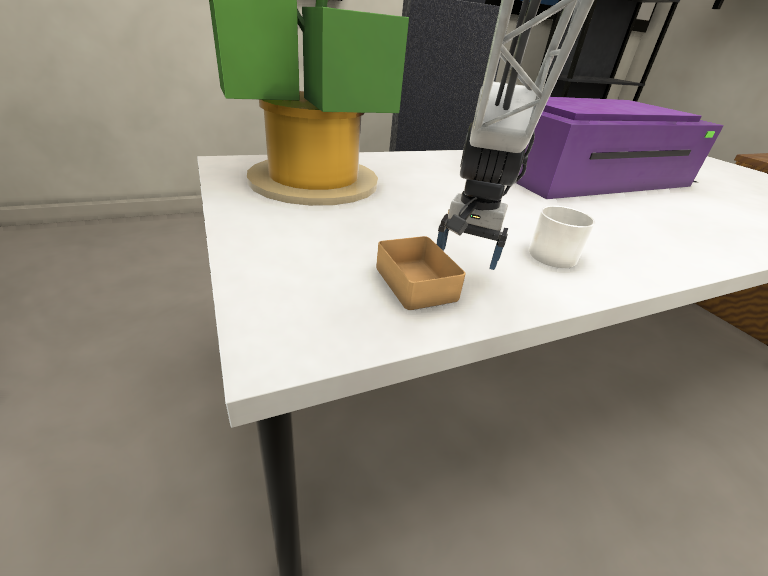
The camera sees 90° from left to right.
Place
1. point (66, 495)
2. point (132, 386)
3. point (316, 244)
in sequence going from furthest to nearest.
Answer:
point (132, 386), point (66, 495), point (316, 244)

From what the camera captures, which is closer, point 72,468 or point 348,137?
point 348,137

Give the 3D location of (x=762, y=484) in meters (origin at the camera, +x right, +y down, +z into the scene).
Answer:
(1.262, 0.655, 1.290)

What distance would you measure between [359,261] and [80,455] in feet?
3.60

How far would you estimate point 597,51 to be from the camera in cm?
265.2

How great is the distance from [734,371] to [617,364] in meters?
0.55

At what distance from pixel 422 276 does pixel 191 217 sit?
2278 millimetres

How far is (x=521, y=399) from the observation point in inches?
59.15

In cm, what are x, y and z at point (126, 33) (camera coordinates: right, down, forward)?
(-135.5, -133.9, 203.6)

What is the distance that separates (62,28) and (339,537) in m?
2.62

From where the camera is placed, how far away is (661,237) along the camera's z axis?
1.03 metres

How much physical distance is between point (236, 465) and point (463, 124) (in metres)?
1.97

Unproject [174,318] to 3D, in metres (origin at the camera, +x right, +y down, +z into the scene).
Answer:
(-0.926, 0.135, 1.711)

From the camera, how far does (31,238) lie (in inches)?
84.77

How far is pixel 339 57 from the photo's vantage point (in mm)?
856

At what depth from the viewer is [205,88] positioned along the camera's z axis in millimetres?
2303

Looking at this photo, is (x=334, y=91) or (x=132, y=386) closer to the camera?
(x=334, y=91)

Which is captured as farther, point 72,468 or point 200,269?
point 200,269

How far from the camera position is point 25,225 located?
226.5 cm

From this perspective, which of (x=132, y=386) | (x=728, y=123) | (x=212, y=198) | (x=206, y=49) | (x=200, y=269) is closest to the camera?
(x=212, y=198)

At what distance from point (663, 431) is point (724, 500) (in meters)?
0.25

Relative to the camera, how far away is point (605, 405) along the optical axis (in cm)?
151.5

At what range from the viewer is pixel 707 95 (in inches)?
116.38
